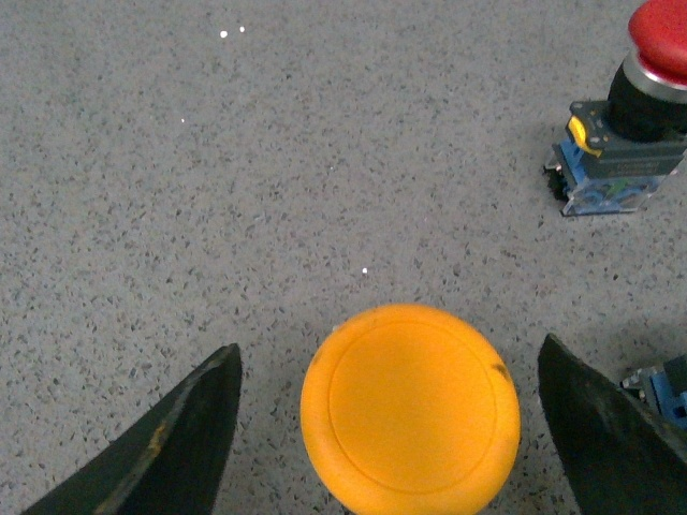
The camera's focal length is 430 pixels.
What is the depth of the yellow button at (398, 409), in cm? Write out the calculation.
True size ≈ 3.9 cm
Edge pixels: (300, 409), (520, 409)
Apparent size = 520 - 300 = 220 px
Distance = focal length · true size / apparent size = 430 · 3.9 / 220 = 7.6 cm
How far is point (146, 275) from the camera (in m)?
0.171
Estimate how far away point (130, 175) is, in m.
0.199
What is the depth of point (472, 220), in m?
0.182
